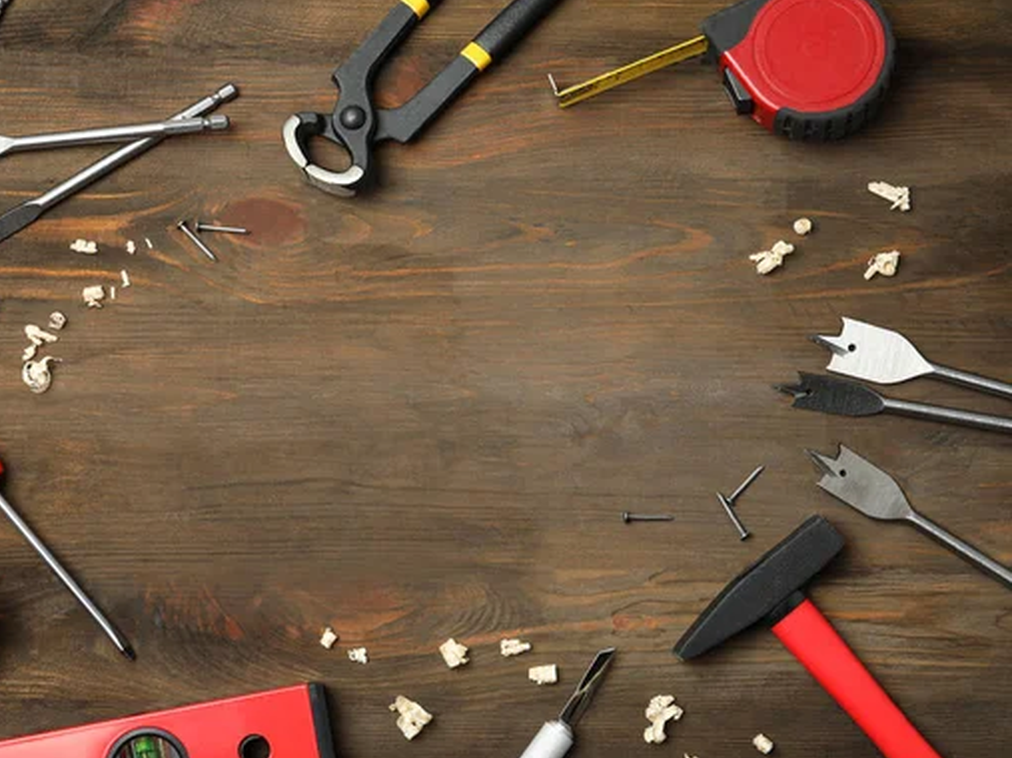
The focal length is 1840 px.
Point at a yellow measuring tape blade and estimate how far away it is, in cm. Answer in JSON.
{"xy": [631, 72], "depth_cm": 92.2}
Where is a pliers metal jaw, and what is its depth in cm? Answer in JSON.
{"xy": [318, 172], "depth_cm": 90.5}
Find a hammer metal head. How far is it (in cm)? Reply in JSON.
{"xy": [763, 587], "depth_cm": 86.9}
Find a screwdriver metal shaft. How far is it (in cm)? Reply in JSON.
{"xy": [60, 571], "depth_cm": 89.1}
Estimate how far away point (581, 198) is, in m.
0.920
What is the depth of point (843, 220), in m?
0.913
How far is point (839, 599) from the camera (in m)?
0.887
